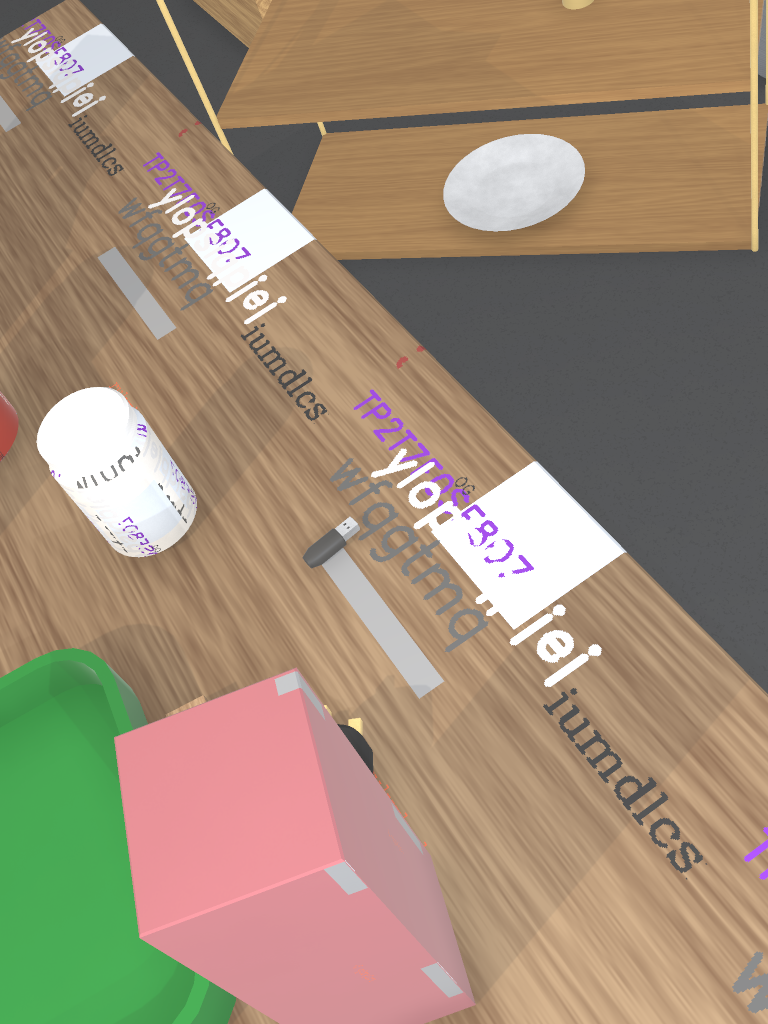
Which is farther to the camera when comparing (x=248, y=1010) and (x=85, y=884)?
(x=85, y=884)

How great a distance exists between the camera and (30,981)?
0.561m

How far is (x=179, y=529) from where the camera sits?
0.690m

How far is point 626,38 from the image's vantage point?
1.521m

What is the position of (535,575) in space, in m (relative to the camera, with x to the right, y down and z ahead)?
(0.083, 0.035, 0.620)

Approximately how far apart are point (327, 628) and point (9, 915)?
221 millimetres

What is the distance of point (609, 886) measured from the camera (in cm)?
51.7

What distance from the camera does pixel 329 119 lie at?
1.617 m

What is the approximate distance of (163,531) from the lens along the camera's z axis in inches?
26.81

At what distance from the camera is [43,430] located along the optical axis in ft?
2.107

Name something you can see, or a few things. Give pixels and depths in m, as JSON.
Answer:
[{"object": "box", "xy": [284, 864], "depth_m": 0.348}, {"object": "jar", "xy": [117, 471], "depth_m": 0.635}]

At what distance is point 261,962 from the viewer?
392 mm

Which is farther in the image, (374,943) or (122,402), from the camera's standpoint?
(122,402)

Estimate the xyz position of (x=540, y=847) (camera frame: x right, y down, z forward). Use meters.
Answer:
(0.074, 0.158, 0.535)

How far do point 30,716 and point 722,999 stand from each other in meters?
0.397

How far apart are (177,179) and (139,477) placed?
1.213 ft

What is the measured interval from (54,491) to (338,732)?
401 millimetres

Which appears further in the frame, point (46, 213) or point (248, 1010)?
point (46, 213)
